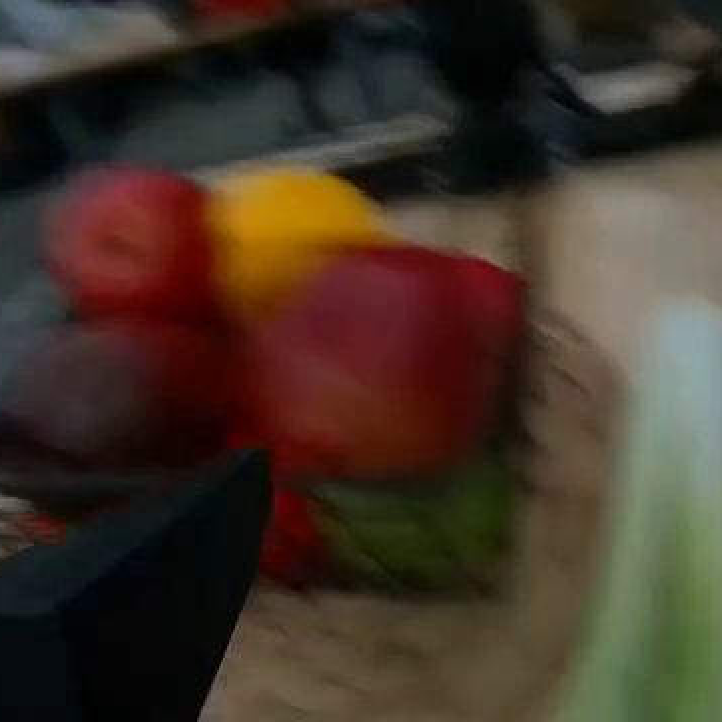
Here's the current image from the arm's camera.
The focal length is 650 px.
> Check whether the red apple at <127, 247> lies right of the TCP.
nope
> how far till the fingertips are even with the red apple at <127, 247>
7.3 in
